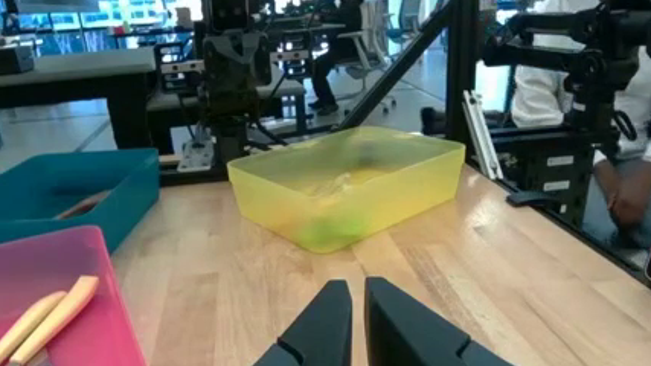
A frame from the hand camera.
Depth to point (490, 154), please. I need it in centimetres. around 72.9 centimetres
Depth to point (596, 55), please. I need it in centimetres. around 76.3 centimetres
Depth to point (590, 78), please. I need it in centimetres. around 79.2 centimetres
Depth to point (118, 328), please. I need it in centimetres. around 39.3 centimetres
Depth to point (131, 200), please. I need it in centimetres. around 58.8 centimetres
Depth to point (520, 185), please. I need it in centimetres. around 83.7 centimetres
